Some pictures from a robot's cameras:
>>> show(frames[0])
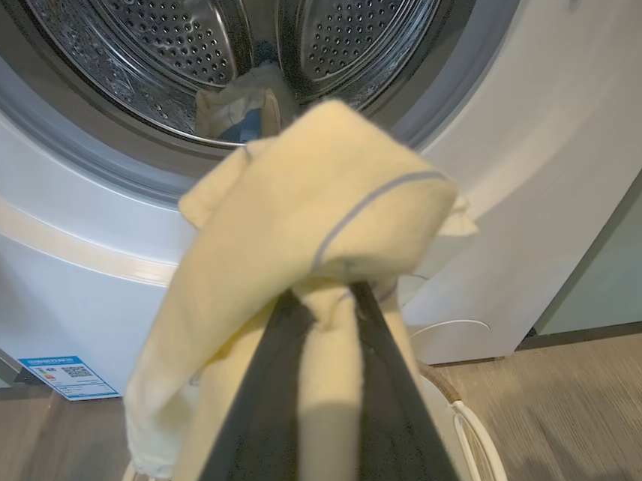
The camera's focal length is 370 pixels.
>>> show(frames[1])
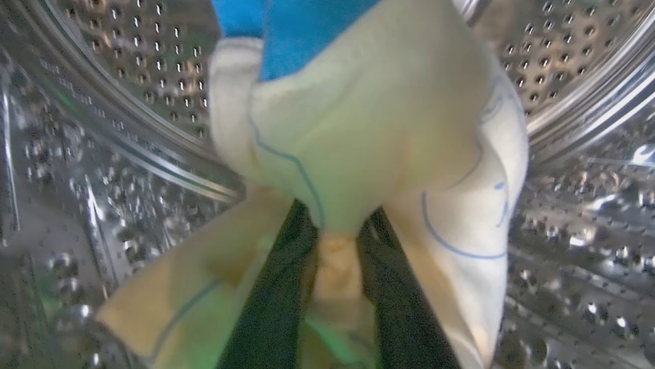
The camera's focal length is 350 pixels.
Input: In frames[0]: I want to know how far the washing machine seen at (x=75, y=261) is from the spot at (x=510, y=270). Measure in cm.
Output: 39.0 cm
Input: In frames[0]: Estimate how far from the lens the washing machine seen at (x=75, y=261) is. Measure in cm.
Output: 30.1 cm
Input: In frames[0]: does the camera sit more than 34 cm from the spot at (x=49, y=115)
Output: no
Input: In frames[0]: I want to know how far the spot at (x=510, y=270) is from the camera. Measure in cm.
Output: 35.8 cm
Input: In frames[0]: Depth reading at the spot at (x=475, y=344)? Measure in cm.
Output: 46.8 cm
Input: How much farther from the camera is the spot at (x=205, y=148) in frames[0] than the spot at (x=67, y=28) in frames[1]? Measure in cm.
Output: 8.3 cm
